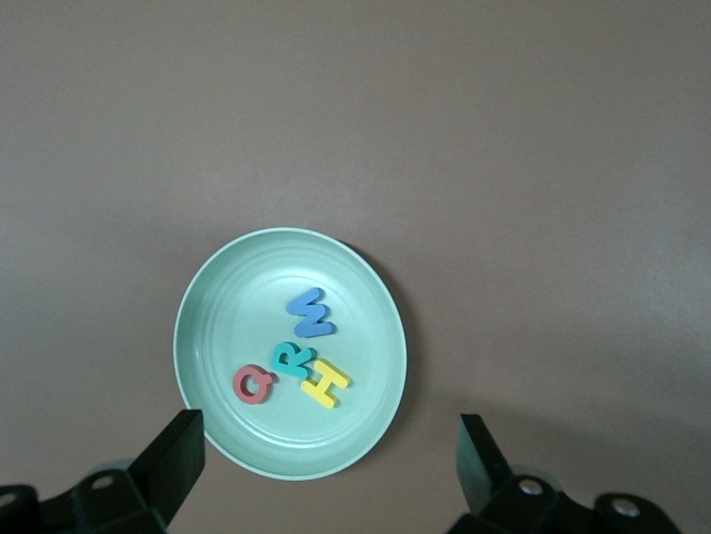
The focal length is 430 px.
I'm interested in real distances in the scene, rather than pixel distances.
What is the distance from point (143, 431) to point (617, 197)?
1.471 feet

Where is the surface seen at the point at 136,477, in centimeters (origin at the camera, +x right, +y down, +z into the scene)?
(-5.9, 5.4, 11.2)

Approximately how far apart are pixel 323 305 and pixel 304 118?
0.16 metres

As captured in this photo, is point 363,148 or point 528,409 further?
point 363,148

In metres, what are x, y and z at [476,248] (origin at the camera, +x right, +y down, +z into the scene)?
(0.089, -0.018, 0.329)

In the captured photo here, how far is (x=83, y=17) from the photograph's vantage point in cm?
42.2

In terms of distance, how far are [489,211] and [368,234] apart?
9.6 cm

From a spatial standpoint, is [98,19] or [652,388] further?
[98,19]

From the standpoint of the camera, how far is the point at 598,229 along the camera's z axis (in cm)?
30.9

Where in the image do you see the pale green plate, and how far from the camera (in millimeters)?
[212,334], 376 millimeters

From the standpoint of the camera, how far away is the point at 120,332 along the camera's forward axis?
410 millimetres

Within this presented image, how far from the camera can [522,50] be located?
1.058ft

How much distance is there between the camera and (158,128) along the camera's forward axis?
400 mm

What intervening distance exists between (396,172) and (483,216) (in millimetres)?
77

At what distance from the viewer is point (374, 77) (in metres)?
0.35

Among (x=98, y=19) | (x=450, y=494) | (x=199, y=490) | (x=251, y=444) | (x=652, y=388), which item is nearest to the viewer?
(x=652, y=388)

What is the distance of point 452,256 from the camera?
333mm

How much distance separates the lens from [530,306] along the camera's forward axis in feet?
1.05
